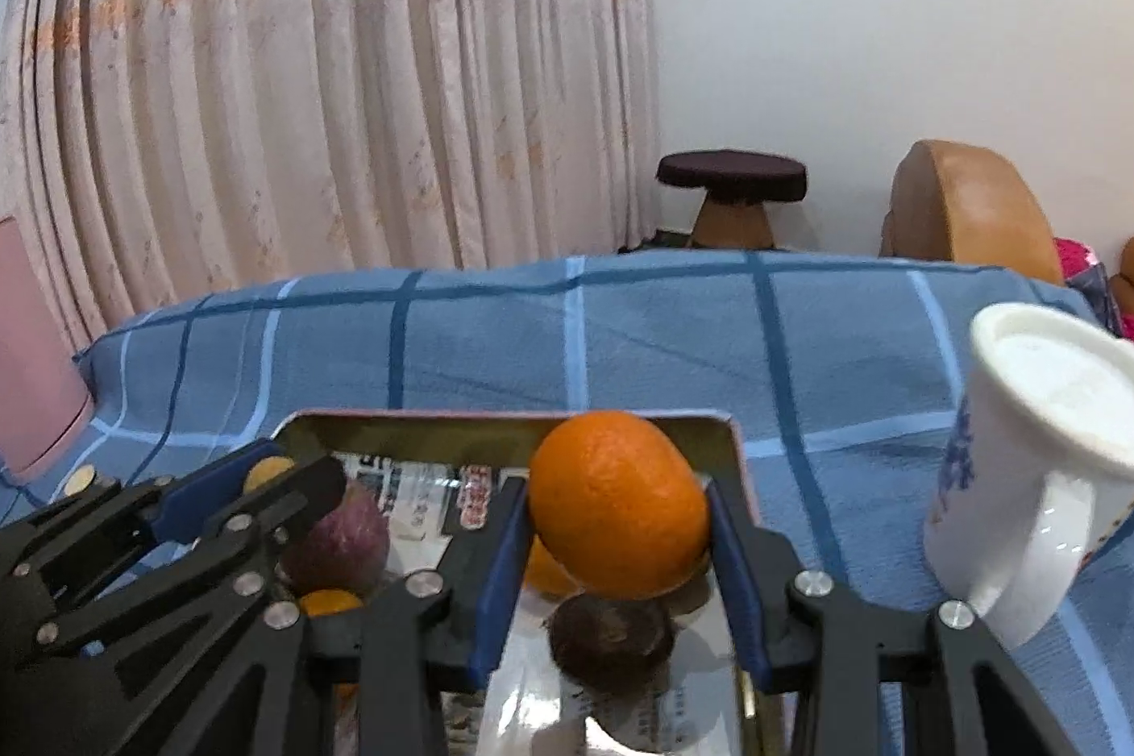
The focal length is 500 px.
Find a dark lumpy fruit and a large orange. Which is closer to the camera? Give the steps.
Dark lumpy fruit: pixel (610, 645), depth ≈ 12.6 cm
Large orange: pixel (614, 496), depth ≈ 9.8 cm
Comparison: 9.8 < 12.6
Answer: large orange
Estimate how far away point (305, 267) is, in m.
1.058
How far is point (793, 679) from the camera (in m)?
0.064
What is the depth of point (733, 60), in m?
1.968
